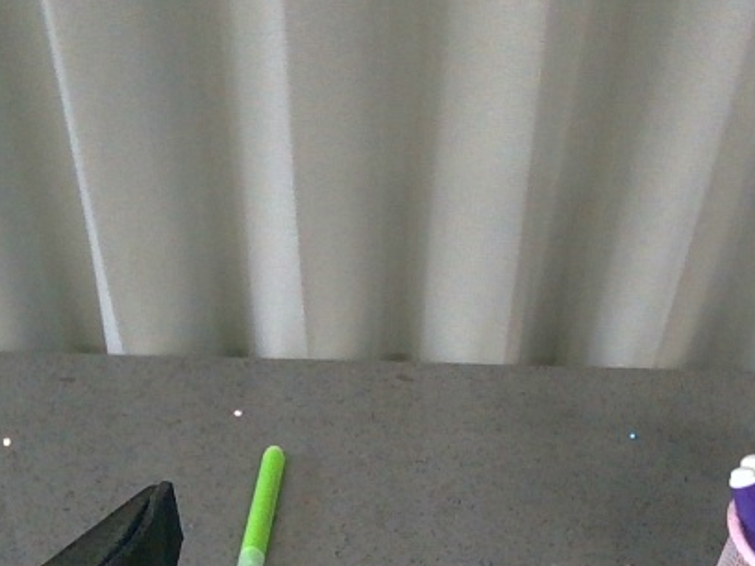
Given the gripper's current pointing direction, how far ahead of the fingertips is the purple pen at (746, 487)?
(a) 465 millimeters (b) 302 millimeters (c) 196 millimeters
(c) 196 millimeters
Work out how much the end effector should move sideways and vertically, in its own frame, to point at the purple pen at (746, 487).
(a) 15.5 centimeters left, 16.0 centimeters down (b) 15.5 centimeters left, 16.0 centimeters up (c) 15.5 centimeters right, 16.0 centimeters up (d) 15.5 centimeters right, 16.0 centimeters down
(d) 15.5 centimeters right, 16.0 centimeters down
